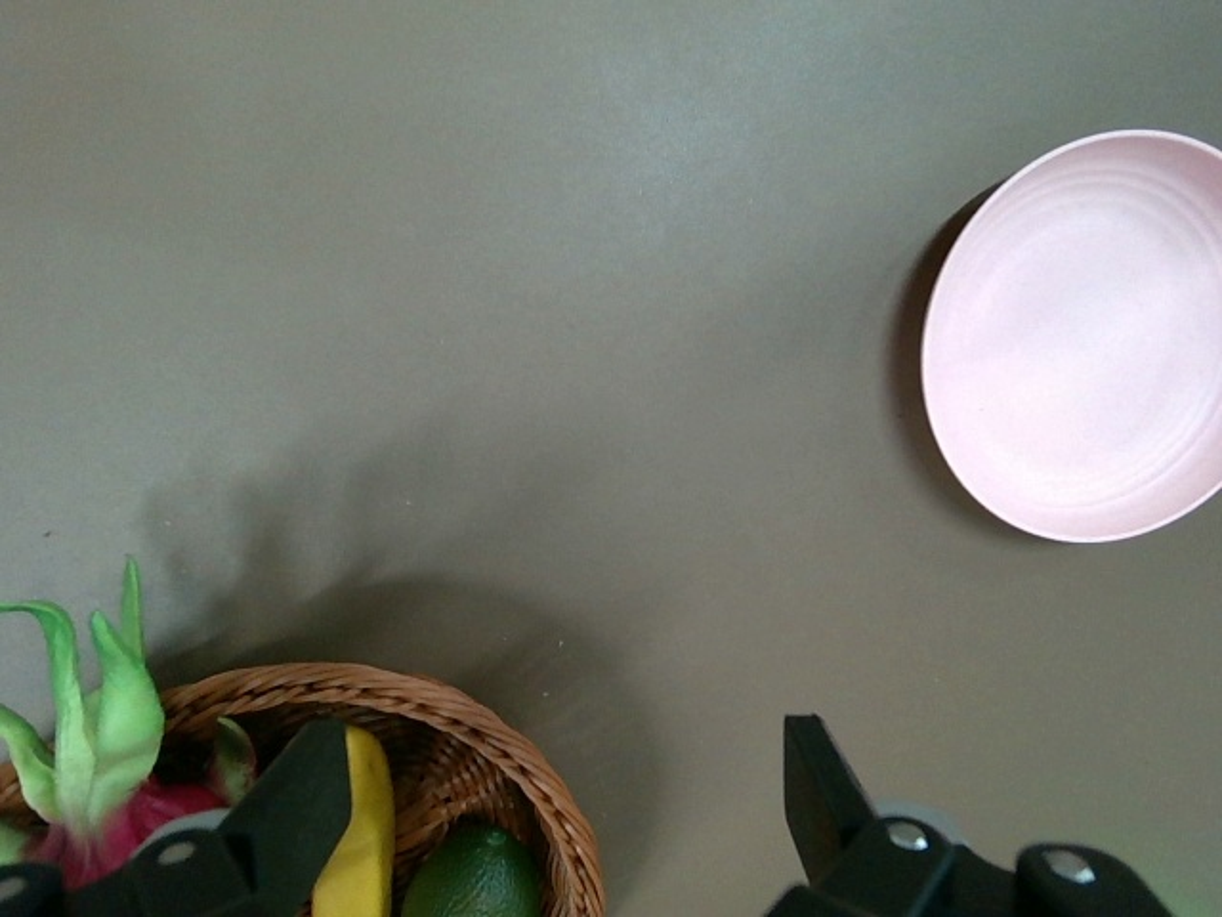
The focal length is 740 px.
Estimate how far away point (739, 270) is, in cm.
35.1
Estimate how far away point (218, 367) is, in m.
0.333
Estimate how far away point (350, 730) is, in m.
0.308
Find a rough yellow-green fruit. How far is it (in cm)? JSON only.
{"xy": [482, 874], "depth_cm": 32.1}
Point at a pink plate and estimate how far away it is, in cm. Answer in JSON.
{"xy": [1072, 348], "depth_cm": 37.1}
